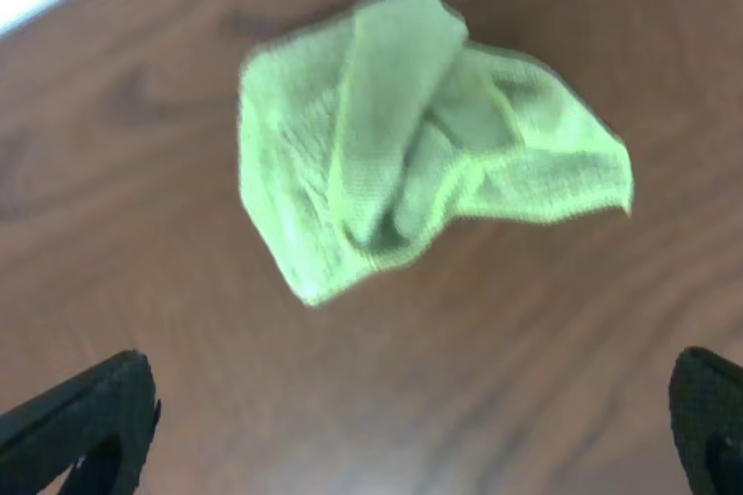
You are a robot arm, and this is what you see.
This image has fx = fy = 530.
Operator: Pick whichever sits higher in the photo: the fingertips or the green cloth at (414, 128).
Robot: the green cloth at (414, 128)
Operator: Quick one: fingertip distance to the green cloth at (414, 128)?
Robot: ~5 in
